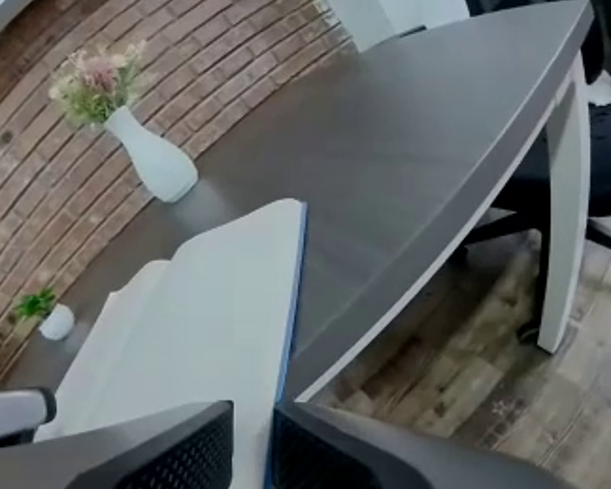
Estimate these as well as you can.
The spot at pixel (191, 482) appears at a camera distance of 7 centimeters.
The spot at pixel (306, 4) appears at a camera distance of 85 centimeters.
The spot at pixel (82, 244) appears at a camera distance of 70 centimeters.
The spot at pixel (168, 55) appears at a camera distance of 70 centimeters.
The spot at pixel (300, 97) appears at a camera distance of 54 centimeters.
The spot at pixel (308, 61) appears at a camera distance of 92 centimeters.
